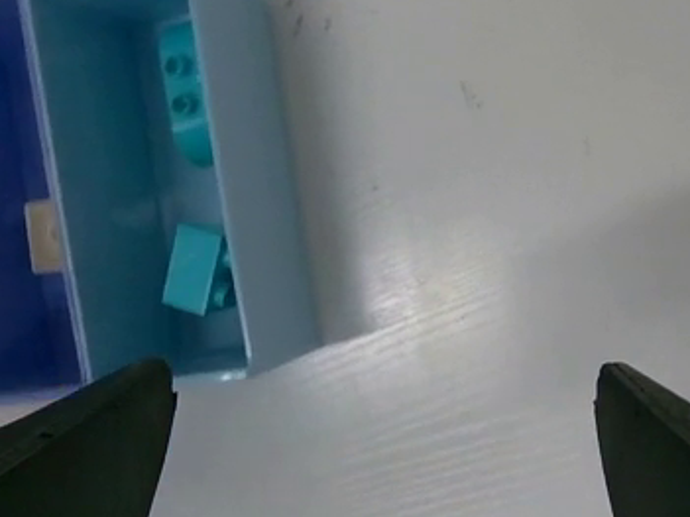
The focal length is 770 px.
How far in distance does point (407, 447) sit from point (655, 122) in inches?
6.90

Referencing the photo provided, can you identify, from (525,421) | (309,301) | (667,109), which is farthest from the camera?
(309,301)

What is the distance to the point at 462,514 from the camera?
0.337m

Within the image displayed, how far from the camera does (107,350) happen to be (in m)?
0.326

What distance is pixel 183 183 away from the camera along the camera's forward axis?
0.375 m

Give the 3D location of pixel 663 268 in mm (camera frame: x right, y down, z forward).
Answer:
(130, 4, 305)

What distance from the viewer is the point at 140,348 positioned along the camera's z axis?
34.8 cm

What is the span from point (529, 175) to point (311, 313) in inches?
4.51

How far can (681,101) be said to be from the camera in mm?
300

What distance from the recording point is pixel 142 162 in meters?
0.371

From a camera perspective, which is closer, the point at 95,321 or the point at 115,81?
the point at 95,321

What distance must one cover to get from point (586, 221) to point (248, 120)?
0.477ft

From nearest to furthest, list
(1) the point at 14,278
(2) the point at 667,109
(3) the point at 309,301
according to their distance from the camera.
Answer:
1. (2) the point at 667,109
2. (3) the point at 309,301
3. (1) the point at 14,278

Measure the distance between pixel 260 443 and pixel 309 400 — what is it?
3.4 cm

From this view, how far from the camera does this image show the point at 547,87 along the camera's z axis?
318 millimetres

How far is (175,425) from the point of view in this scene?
38.4cm

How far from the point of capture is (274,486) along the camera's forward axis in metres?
0.368

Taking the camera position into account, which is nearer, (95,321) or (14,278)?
(95,321)

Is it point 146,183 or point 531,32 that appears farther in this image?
point 146,183

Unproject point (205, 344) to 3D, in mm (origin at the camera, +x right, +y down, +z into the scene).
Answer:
(-66, 41, 372)

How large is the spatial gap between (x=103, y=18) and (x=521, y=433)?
0.262 meters

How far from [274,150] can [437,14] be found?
92 mm

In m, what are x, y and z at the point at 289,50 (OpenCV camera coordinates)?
(-0.025, -0.095, 0.357)
